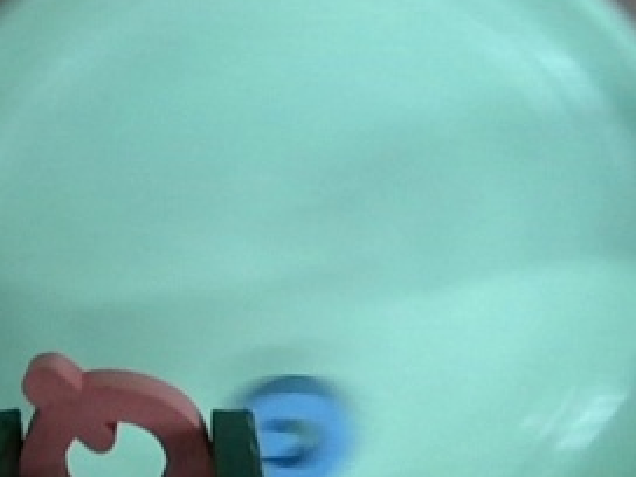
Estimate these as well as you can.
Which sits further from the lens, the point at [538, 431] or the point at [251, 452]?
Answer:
The point at [538, 431]
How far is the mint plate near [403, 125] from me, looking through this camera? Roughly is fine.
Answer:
22 centimeters
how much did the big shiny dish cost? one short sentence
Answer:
I can't tell its price from the photo.
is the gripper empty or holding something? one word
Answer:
Holding
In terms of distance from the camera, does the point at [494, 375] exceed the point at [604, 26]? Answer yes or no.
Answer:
Yes
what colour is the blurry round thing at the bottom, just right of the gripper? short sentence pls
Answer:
It's blue.
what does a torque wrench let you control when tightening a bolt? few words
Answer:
How much torque is applied
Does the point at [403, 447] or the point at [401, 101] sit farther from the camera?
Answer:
The point at [403, 447]
